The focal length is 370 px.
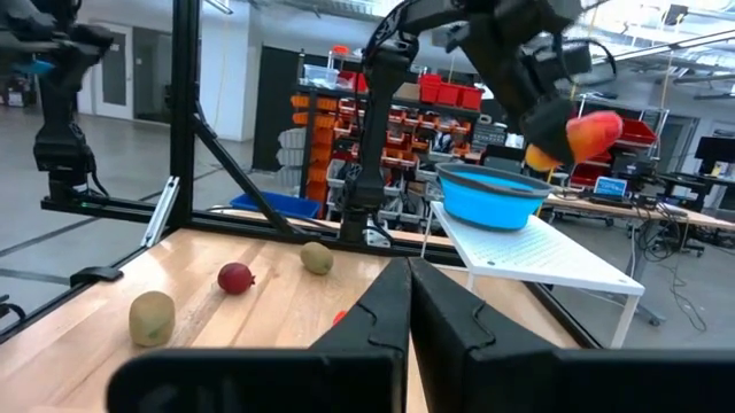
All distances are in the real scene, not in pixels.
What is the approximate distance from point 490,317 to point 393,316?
1.8 cm

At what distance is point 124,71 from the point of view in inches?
192.49

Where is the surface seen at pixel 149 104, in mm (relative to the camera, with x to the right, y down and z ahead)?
(-2978, -1414, 5011)

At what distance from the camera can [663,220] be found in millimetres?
2441

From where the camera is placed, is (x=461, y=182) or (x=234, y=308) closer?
(x=234, y=308)

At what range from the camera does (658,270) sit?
11.812 ft

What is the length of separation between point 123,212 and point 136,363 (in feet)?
2.854

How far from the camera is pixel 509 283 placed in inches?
29.71

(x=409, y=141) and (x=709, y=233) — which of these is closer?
(x=409, y=141)

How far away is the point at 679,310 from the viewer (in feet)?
9.088

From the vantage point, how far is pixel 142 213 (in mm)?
761

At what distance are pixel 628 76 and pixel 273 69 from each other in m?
4.333

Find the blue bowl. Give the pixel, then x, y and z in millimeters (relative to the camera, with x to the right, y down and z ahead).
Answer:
[492, 196], at (182, -18, 551)

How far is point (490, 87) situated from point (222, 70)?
17.175 feet

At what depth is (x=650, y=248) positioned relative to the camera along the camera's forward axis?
2872 millimetres

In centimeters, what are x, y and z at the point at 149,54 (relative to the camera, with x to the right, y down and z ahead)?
(-289.5, -204.2, 486.4)

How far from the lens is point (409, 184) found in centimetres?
237.7

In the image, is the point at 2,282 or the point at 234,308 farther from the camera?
the point at 2,282
